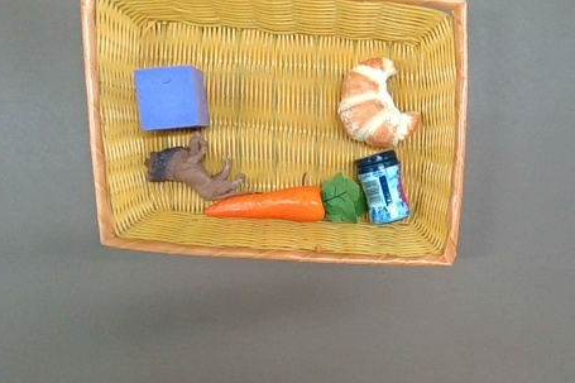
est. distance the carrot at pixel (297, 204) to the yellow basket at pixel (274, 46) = 18.3 cm
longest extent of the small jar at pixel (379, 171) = 7.8 cm
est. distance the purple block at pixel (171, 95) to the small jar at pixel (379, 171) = 23.3 cm
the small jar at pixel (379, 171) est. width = 4.1 cm
